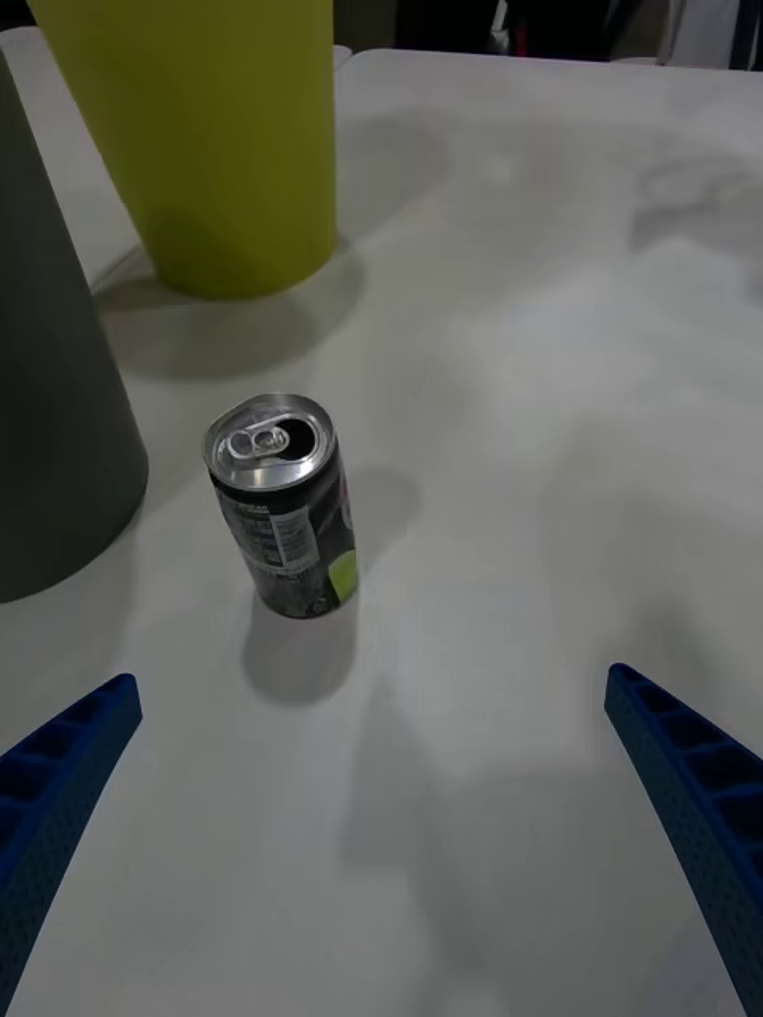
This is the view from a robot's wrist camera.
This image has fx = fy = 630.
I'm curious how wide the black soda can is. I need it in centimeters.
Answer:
Somewhere near 5.0 centimeters.
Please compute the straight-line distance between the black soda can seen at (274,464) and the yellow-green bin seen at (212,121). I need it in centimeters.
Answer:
That's roughly 27.0 centimeters.
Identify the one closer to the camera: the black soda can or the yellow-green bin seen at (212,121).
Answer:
The black soda can is closer.
